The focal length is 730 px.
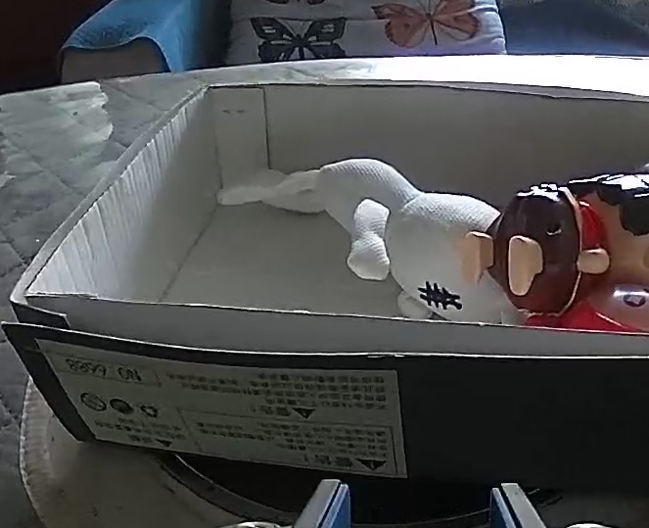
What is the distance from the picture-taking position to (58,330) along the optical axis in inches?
8.52

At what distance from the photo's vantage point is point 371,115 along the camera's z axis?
0.361m

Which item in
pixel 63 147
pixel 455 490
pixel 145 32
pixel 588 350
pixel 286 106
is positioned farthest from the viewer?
pixel 145 32

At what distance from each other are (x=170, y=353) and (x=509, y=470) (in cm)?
11.2

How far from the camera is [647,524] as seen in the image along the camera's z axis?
0.693 feet

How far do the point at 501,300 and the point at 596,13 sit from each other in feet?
5.426

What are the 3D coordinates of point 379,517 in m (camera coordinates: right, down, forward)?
(0.017, 0.083, 0.230)

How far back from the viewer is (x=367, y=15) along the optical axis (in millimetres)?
1513

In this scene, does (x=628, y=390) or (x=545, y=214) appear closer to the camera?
(x=628, y=390)

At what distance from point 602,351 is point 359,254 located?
0.109m

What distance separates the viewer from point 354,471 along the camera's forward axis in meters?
0.236

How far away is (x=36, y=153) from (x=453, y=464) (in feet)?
1.328

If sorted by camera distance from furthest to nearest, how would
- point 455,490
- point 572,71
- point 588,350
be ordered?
point 572,71
point 455,490
point 588,350

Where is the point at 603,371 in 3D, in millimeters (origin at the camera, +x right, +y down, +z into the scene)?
(74, 28, 183)

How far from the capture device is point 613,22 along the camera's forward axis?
164.4 centimetres

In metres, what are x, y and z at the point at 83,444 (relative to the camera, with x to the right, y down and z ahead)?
(-0.095, 0.068, 0.267)

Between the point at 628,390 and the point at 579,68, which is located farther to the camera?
the point at 579,68

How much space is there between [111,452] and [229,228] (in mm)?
147

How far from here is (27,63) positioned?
2212 millimetres

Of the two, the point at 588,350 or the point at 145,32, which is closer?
the point at 588,350

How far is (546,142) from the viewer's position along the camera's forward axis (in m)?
0.346

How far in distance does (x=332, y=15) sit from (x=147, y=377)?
1427 mm

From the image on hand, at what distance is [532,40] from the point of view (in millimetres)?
1574
